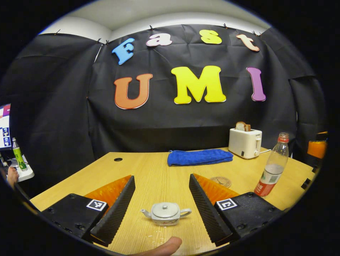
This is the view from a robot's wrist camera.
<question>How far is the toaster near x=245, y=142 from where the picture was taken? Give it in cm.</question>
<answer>Along the camera's viewing axis, the toaster near x=245, y=142 is 46 cm out.</answer>
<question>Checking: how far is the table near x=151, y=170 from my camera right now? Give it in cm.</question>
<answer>The table near x=151, y=170 is at a depth of 46 cm.</answer>
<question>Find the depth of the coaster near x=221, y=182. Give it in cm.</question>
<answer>The depth of the coaster near x=221, y=182 is 32 cm.</answer>
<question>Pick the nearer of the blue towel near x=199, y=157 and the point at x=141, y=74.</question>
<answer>Between the blue towel near x=199, y=157 and the point at x=141, y=74, the one more in the foreground is the blue towel near x=199, y=157.</answer>
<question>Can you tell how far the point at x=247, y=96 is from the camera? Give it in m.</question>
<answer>The point at x=247, y=96 sits 0.62 m from the camera.</answer>
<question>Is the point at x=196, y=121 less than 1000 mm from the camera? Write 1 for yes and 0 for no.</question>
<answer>1</answer>
